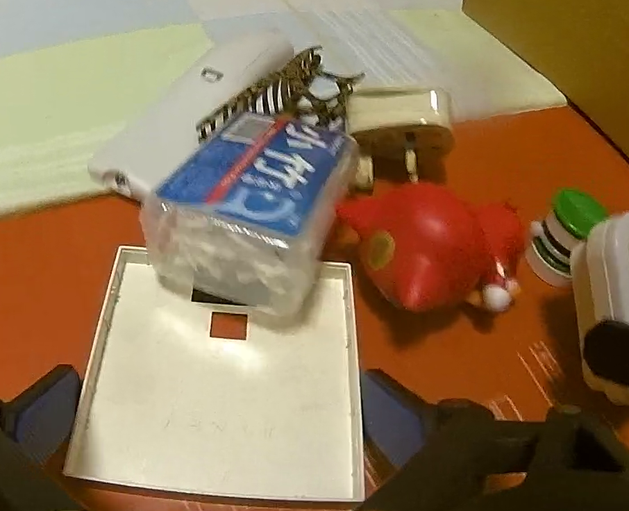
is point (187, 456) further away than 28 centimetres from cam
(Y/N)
N.
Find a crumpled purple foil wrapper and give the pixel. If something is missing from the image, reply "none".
none
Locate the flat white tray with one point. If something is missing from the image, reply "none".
(221, 407)
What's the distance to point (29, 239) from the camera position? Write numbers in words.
Nineteen centimetres.
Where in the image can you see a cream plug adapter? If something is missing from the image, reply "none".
(405, 119)
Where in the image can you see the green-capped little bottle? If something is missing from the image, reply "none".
(565, 237)
